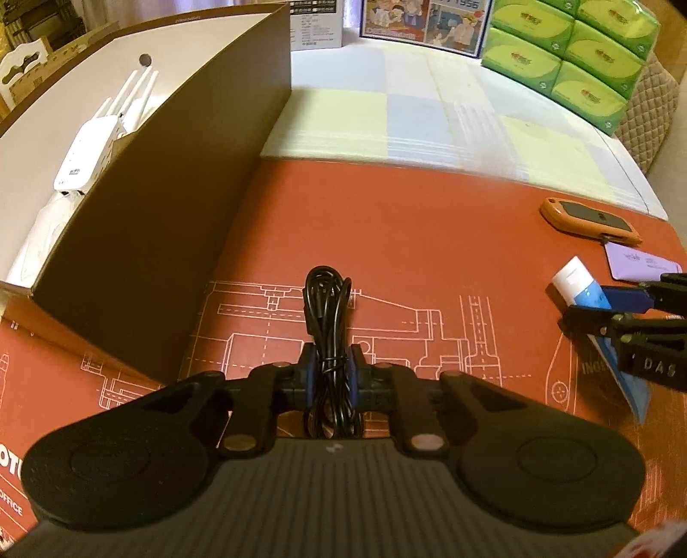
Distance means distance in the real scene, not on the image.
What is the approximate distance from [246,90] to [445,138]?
203 mm

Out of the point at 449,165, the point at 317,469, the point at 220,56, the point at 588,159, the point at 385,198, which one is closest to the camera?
the point at 317,469

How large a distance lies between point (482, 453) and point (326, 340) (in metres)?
0.111

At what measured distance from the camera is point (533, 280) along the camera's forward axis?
211mm

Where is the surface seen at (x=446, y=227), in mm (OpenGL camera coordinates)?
(86, 34, -235)

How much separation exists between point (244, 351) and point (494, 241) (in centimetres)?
19.8

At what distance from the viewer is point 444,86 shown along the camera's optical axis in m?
0.369

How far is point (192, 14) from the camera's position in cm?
24.6

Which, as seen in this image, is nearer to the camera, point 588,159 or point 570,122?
point 588,159

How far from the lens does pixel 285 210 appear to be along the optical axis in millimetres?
240

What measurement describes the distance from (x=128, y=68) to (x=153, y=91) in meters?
0.055

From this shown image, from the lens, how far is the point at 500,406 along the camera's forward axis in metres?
0.075

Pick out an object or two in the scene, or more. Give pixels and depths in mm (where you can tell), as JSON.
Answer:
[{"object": "brown box", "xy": [163, 206], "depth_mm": 132}, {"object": "coiled black cable", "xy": [327, 309]}, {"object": "white router", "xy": [102, 137], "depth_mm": 224}]

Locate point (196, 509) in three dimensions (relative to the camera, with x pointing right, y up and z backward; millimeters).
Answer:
(-23, -40, -39)

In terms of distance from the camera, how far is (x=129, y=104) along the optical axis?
261 millimetres

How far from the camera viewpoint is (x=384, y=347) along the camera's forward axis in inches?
7.25

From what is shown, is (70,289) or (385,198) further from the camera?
(385,198)

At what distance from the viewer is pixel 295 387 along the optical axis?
0.329ft
